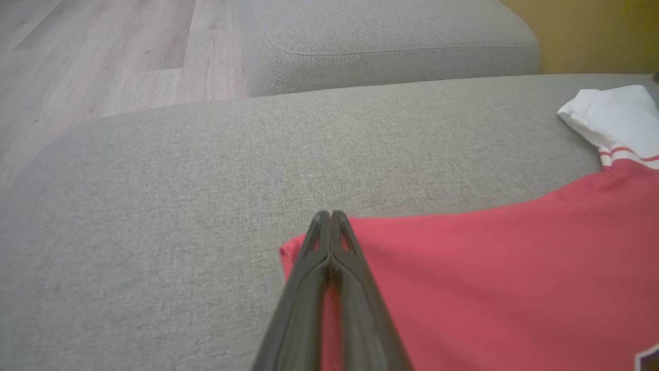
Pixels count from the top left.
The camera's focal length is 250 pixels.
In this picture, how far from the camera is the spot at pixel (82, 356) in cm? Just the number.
12.0

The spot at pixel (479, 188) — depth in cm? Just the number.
18.2

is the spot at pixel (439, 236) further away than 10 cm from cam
Yes

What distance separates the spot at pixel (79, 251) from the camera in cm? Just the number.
15.2

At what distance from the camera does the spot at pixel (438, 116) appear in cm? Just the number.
23.7

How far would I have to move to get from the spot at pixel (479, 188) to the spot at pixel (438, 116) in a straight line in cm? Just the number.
8.9

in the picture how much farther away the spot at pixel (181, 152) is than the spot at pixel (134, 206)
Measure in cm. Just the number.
3.4

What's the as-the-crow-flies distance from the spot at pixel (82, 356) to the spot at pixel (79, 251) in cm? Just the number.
6.5

